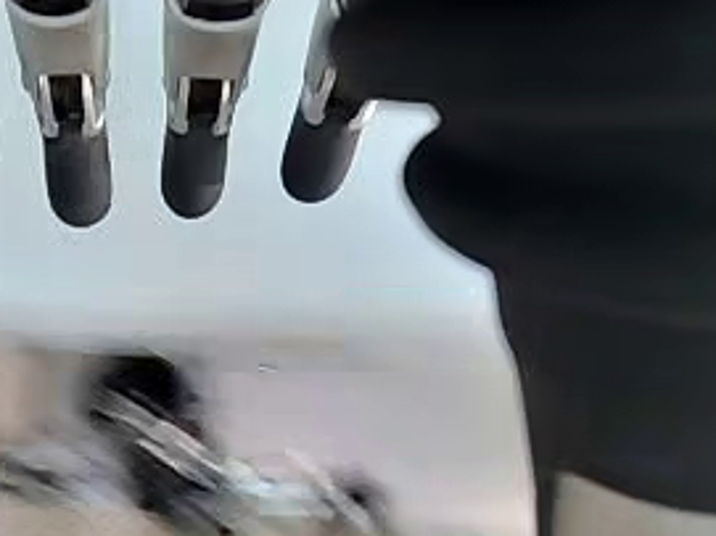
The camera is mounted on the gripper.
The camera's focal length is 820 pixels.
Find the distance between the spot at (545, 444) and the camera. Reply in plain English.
Measured from the camera, the spot at (545, 444) is 10.5 cm away.
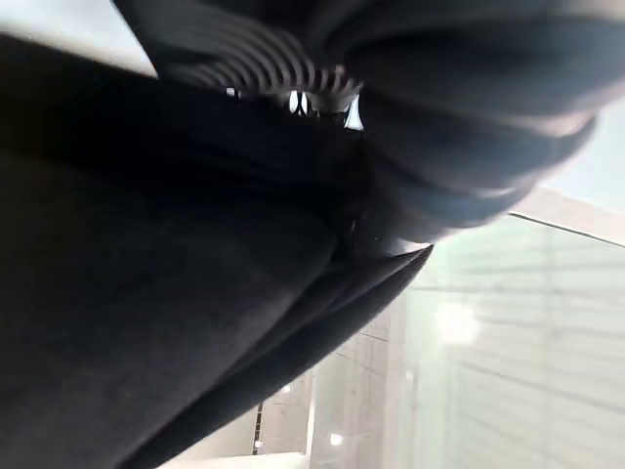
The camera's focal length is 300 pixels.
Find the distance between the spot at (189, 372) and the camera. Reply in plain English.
Measured from the camera, the spot at (189, 372) is 8.1 cm away.
